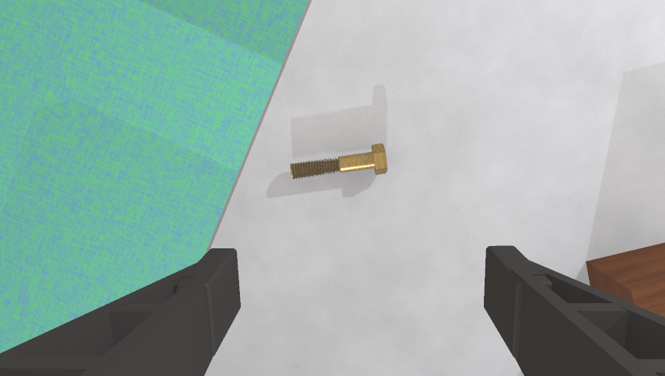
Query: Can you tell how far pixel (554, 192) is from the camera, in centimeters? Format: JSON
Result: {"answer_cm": 27.8}
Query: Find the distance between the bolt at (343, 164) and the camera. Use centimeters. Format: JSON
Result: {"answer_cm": 26.5}
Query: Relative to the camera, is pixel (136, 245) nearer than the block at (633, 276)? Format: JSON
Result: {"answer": false}
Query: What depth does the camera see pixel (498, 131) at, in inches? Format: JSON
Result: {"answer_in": 10.7}
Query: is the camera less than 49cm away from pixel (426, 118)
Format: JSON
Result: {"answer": true}
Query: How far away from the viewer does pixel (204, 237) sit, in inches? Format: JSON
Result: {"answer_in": 40.0}
